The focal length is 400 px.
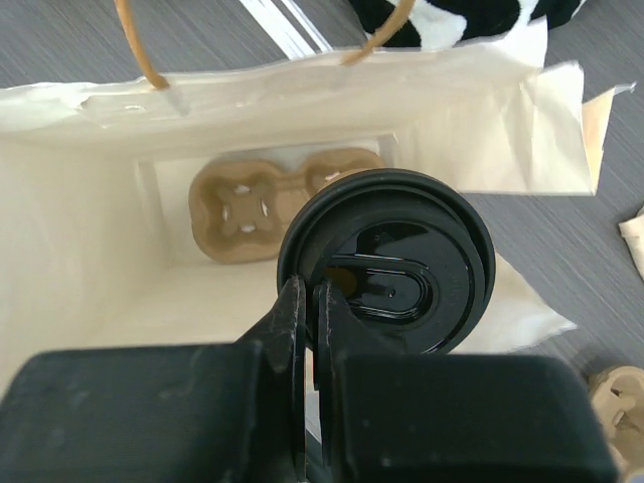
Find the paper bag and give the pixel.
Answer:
[92, 262]

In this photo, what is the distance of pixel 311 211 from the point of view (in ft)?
0.488

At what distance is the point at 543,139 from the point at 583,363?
416mm

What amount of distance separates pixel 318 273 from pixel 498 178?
0.147 metres

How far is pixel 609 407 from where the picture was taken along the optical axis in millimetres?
447

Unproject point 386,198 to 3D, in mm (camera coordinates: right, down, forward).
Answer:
(24, -16, 149)

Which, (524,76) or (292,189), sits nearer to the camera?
(524,76)

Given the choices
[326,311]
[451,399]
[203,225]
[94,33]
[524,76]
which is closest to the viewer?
[451,399]

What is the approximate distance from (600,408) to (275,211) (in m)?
0.422

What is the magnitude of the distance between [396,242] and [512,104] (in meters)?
0.119

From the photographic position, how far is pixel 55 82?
0.481 meters

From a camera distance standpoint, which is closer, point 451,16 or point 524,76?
point 524,76

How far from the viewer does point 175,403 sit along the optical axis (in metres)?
0.032

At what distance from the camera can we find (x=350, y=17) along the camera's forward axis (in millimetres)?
500

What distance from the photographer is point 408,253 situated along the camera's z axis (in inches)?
5.94

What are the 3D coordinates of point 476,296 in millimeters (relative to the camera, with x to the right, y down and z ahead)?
(60, 22, 153)

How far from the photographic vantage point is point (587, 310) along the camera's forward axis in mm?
493

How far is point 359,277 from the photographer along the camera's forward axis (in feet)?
0.506
